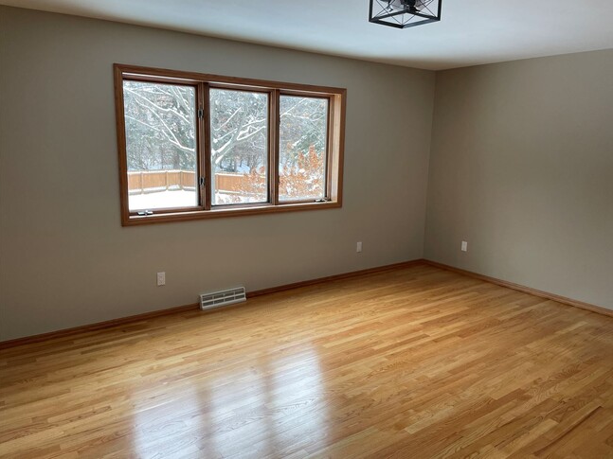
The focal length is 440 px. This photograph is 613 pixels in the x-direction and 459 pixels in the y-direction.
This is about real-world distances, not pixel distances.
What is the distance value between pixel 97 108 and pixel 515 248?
4.24 metres

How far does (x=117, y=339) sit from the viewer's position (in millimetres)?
3357

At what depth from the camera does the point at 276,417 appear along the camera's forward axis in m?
2.41

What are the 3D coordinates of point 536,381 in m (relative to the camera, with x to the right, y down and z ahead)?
(1.50, 0.99, 2.85)

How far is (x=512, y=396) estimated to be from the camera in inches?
105

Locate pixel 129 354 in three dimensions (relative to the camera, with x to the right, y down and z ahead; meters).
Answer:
(-1.26, 0.89, 3.12)

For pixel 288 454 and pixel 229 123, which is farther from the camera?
pixel 229 123

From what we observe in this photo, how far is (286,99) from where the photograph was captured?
440cm

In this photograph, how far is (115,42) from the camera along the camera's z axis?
331cm

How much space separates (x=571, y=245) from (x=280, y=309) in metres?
2.87

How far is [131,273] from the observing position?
3.64 m

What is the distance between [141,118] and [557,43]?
11.6 feet

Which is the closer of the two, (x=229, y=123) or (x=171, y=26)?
(x=171, y=26)

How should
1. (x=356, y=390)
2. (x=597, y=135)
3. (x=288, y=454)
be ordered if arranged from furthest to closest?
(x=597, y=135)
(x=356, y=390)
(x=288, y=454)

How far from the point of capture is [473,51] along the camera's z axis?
4.10 metres

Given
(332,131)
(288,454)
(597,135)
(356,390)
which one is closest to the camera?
(288,454)

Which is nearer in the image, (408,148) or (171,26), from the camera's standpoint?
(171,26)

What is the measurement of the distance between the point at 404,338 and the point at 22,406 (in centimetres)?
259

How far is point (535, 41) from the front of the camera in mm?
3615

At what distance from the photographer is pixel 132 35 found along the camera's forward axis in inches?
133

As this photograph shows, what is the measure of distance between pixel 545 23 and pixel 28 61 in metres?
3.60

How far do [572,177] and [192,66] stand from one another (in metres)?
3.63

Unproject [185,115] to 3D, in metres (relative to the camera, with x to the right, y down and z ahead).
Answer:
(-1.06, -0.99, 3.83)
